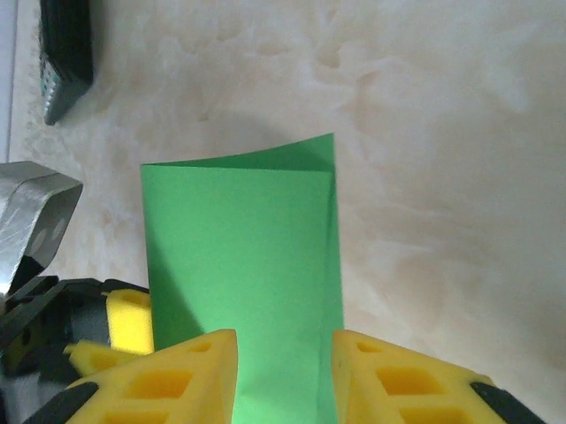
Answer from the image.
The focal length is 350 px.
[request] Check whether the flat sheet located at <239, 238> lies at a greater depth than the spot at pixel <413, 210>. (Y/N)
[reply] Y.
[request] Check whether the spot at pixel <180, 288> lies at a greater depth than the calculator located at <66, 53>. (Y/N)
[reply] N.
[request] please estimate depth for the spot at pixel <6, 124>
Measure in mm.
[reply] 521
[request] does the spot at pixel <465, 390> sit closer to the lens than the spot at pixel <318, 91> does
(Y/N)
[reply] Y.
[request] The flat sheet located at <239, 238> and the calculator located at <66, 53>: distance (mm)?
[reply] 252
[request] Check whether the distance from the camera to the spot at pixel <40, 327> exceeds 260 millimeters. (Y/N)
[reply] N.
